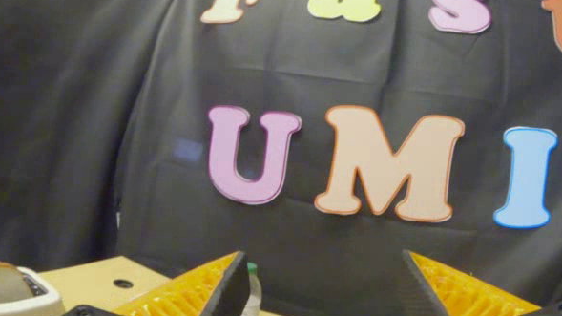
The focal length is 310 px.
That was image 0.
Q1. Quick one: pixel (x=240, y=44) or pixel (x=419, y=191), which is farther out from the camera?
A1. Pixel (x=240, y=44), by depth.

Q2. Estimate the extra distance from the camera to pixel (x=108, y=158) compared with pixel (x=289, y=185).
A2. About 0.15 meters.

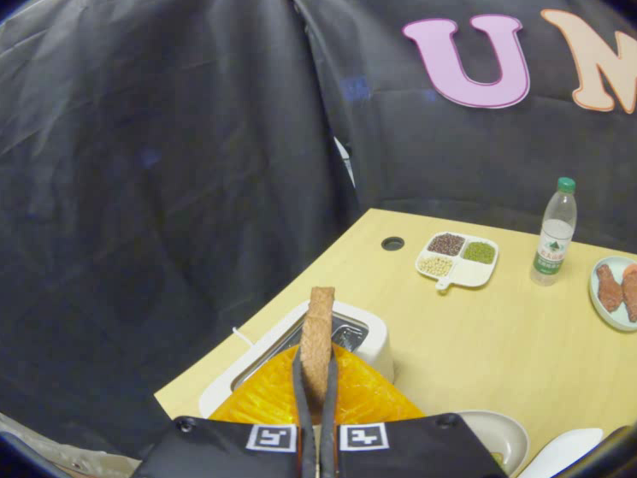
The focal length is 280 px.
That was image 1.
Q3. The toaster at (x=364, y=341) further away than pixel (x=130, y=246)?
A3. No.

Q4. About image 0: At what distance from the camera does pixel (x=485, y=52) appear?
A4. Roughly 0.62 meters from the viewpoint.

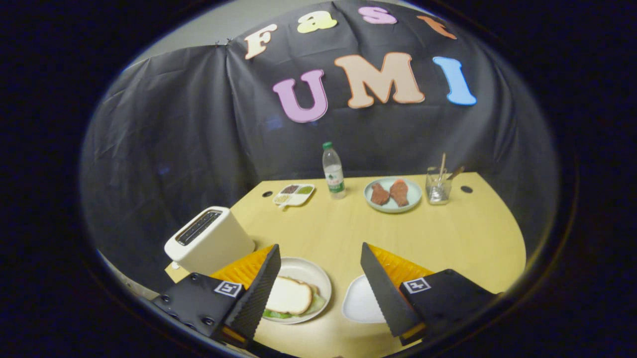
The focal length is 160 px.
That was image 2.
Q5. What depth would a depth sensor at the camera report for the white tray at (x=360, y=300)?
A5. The camera is 0.24 meters from the white tray at (x=360, y=300).

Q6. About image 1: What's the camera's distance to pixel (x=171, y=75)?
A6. Its depth is about 0.49 meters.

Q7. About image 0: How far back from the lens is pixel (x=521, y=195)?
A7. Somewhere near 0.57 meters.

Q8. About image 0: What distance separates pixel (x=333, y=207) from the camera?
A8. About 0.73 meters.

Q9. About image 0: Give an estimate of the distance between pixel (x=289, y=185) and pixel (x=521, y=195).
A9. Around 0.57 meters, point to point.

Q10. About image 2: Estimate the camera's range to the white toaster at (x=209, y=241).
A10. Its depth is about 0.27 meters.

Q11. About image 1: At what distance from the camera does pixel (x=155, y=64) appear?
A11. Estimated at 0.45 meters.

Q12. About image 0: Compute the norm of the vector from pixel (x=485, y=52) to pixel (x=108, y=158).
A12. That's roughly 1.18 meters.

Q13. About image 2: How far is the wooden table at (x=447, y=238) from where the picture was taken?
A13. 0.32 meters, roughly.

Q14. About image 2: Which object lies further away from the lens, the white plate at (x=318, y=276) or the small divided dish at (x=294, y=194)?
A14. The small divided dish is farther.

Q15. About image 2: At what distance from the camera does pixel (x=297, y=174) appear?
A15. I'd say 0.92 meters.

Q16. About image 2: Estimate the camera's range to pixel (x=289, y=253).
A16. Maybe 0.39 meters.

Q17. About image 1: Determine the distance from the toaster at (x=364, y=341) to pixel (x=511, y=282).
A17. I'd say 0.38 meters.

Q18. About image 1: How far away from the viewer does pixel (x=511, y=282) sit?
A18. Maybe 0.44 meters.

